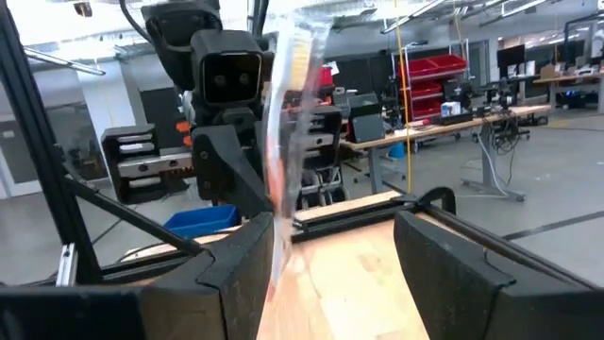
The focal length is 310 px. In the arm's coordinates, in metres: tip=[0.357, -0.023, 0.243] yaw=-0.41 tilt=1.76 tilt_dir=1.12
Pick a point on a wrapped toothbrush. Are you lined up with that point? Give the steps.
Wrapped toothbrush: at (289, 104)
Spot straight below the gripper: below the picture
Offset right in the picture ≈ -0.009 m
Offset up in the picture ≈ 0.052 m
Picture right, in the arm's axes = (cos(yaw), sin(yaw)) = (cos(-0.41), sin(-0.41)) = (0.917, -0.399)
Picture up, in the arm's axes = (-sin(yaw), cos(yaw)) = (0.399, 0.917)
Move = offset right × picture right + offset up × picture up = -0.009 × (0.917, -0.399) + 0.052 × (0.399, 0.917) = (0.012, 0.051) m
New position = tip + move = (0.357, -0.023) + (0.012, 0.051) = (0.369, 0.028) m
Length of the move = √(0.012² + 0.051²) = 0.052 m
Lined up (within 0.02 m)? 0.052 ≥ 0.02, so no
